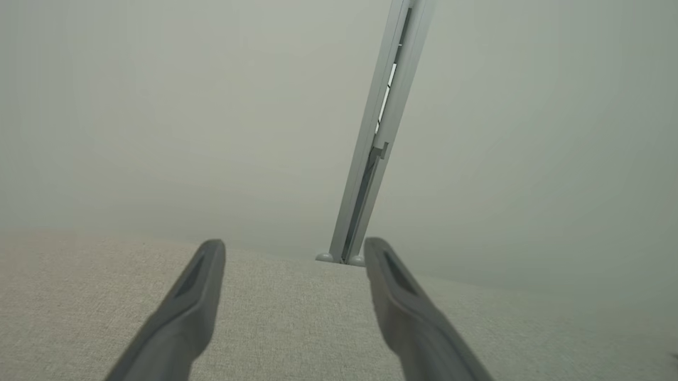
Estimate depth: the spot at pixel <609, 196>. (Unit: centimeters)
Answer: The camera is 79.3 centimeters from the spot at pixel <609, 196>.
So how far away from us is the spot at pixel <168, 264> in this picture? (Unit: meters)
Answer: 0.370 meters.
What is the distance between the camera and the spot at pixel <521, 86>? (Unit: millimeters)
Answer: Close to 709 millimeters.
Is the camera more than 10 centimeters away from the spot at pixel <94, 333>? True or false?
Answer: true
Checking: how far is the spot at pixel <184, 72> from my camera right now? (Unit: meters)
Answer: 0.621 meters, roughly.
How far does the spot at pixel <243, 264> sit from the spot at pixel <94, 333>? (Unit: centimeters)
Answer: About 18.1 centimeters apart.
